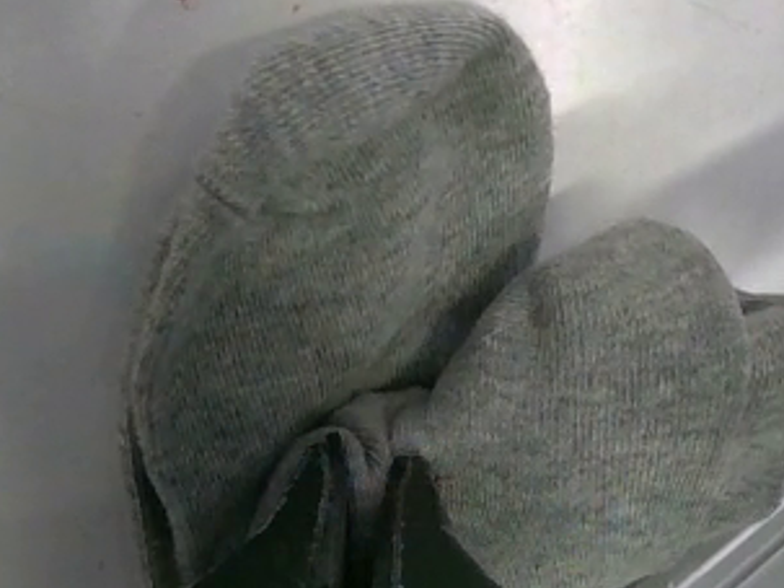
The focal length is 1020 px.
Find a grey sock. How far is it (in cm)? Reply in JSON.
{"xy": [366, 198], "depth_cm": 14.2}
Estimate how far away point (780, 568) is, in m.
0.30
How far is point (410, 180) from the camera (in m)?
0.15
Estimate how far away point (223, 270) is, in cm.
13.4
